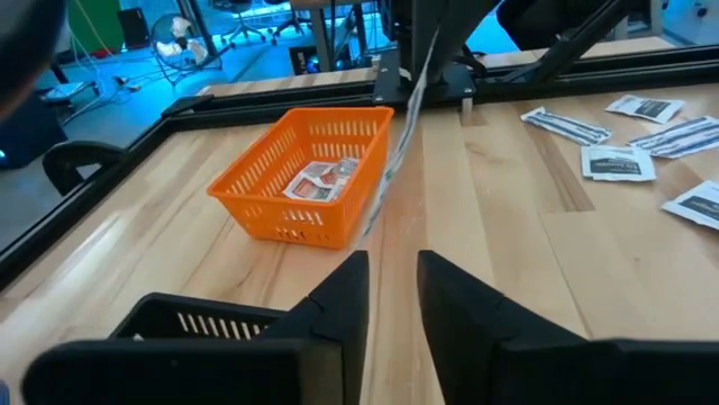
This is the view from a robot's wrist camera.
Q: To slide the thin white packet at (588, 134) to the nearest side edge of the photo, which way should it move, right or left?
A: right
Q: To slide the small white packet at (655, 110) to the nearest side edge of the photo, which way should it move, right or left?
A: right
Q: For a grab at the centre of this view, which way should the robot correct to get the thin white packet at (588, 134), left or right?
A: right
